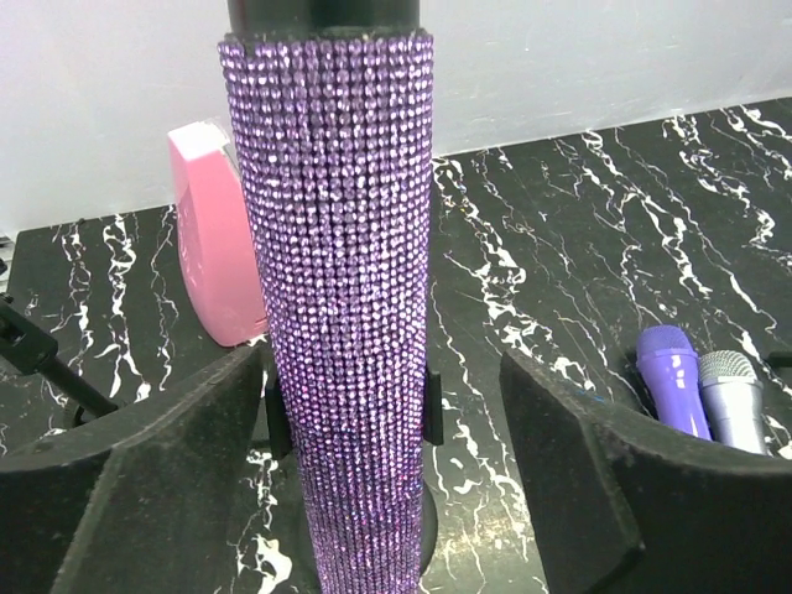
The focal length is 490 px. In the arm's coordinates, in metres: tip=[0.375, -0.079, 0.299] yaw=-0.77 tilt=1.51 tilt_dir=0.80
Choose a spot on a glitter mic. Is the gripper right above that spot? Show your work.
Glitter mic: pixel (328, 77)
Going straight down, the gripper lands at: (380, 360)
Gap right in the image ≈ -0.010 m
Gap up in the image ≈ 0.004 m
Image right, in the arm's axes = (cos(yaw), sin(yaw)) = (cos(-0.77), sin(-0.77)) = (0.718, -0.696)
Image up, in the arm's axes = (-sin(yaw), cos(yaw)) = (0.696, 0.718)
Move = gap right * image right + gap up * image up = -0.010 * (0.718, -0.696) + 0.004 * (0.696, 0.718) = (-0.004, 0.010) m
Goal = tip + move = (0.375, -0.079) + (-0.004, 0.010) = (0.371, -0.069) m
Length of the move = sqrt((-0.004)^2 + 0.010^2) = 0.011 m
Lined up (within 0.02 m)? 0.011 < 0.02, so yes
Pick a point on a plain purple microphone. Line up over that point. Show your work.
Plain purple microphone: pixel (666, 355)
Going straight down, the gripper lands at: (380, 360)
Gap right in the image ≈ 0.248 m
Gap up in the image ≈ 0.138 m
Image right, in the arm's axes = (cos(yaw), sin(yaw)) = (cos(-0.77), sin(-0.77)) = (0.718, -0.696)
Image up, in the arm's axes = (-sin(yaw), cos(yaw)) = (0.696, 0.718)
Move = gap right * image right + gap up * image up = 0.248 * (0.718, -0.696) + 0.138 * (0.696, 0.718) = (0.274, -0.074) m
Goal = tip + move = (0.375, -0.079) + (0.274, -0.074) = (0.649, -0.153) m
Length of the move = sqrt(0.274^2 + (-0.074)^2) = 0.284 m
Already lined up (within 0.02 m)? 0.284 >= 0.02, so no
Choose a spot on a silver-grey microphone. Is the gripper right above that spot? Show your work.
Silver-grey microphone: pixel (730, 383)
Going straight down, the gripper lands at: (380, 360)
Gap right in the image ≈ 0.296 m
Gap up in the image ≈ 0.113 m (measured in the arm's xy plane; from this camera angle, the point appears below the landing spot)
Image right, in the arm's axes = (cos(yaw), sin(yaw)) = (cos(-0.77), sin(-0.77)) = (0.718, -0.696)
Image up, in the arm's axes = (-sin(yaw), cos(yaw)) = (0.696, 0.718)
Move = gap right * image right + gap up * image up = 0.296 * (0.718, -0.696) + 0.113 * (0.696, 0.718) = (0.291, -0.125) m
Goal = tip + move = (0.375, -0.079) + (0.291, -0.125) = (0.666, -0.204) m
Length of the move = sqrt(0.291^2 + (-0.125)^2) = 0.317 m
Lined up (within 0.02 m)? 0.317 >= 0.02, so no
